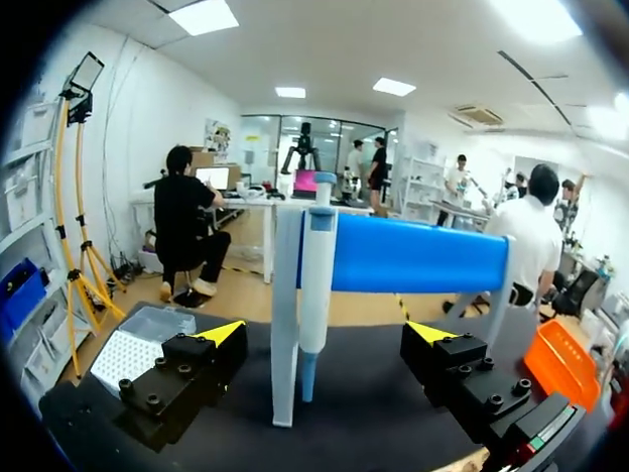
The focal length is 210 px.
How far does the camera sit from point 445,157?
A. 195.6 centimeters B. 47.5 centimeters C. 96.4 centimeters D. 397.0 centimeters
D. 397.0 centimeters
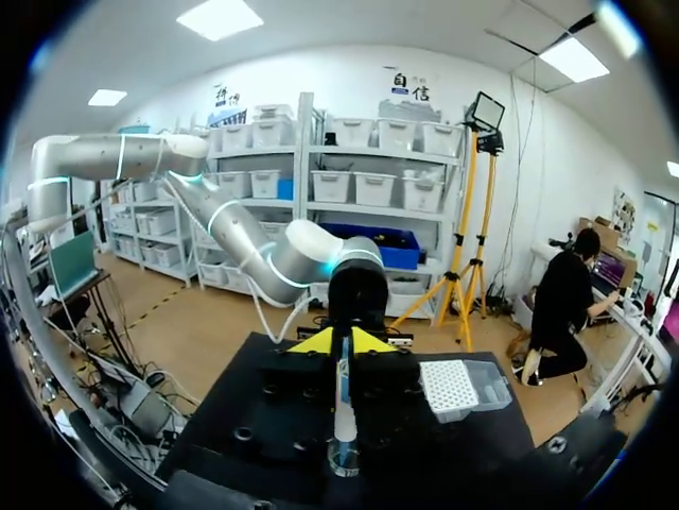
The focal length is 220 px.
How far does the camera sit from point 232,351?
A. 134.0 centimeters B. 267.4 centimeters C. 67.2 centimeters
A. 134.0 centimeters
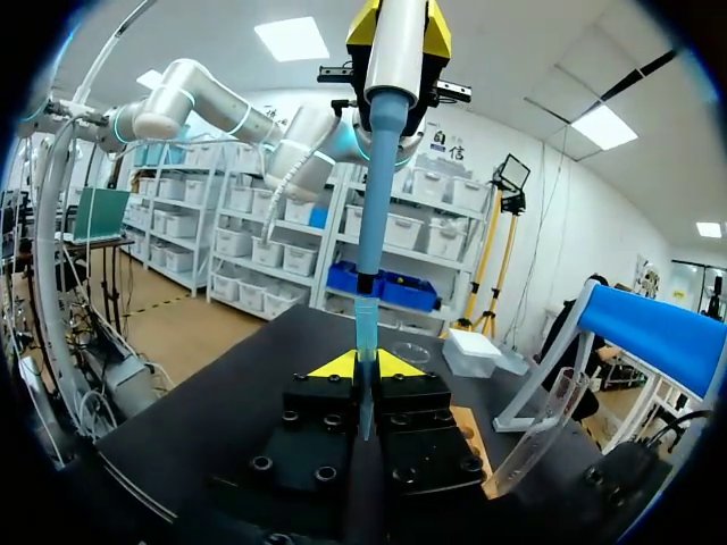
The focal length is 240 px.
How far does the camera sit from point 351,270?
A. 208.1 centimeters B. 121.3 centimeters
A. 208.1 centimeters
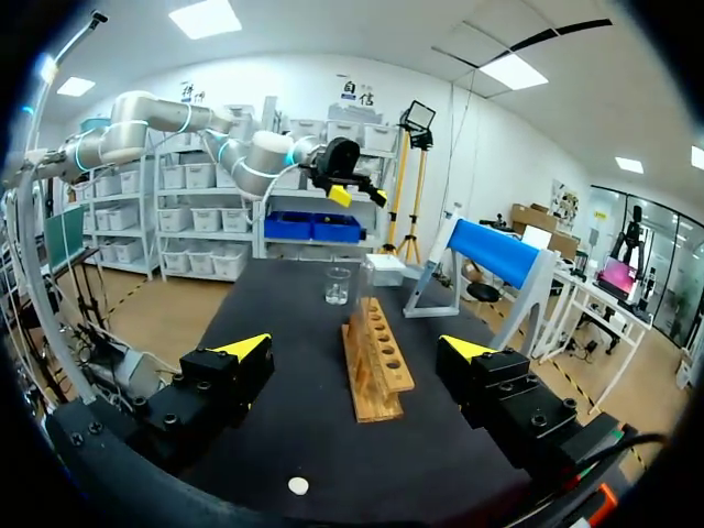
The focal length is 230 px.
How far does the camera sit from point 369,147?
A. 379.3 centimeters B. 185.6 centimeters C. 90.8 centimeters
B. 185.6 centimeters
